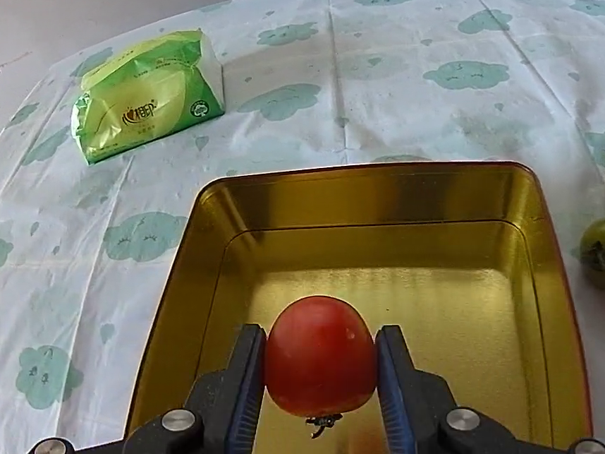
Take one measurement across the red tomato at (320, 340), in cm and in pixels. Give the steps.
Real span ≈ 3.1 cm
Opposite edges: (320, 296), (320, 416)
Span in pixels = 416 − 296 = 120 px
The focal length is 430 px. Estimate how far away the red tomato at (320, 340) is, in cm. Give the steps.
Depth = focal length × real span / span in pixels = 430 × 3.1 / 120 = 11.1 cm
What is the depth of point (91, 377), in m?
0.224
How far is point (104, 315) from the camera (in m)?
0.250
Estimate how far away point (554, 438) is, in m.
0.150
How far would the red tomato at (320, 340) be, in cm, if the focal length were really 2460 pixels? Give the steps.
Depth = focal length × real span / span in pixels = 2460 × 3.1 / 120 = 63.5 cm
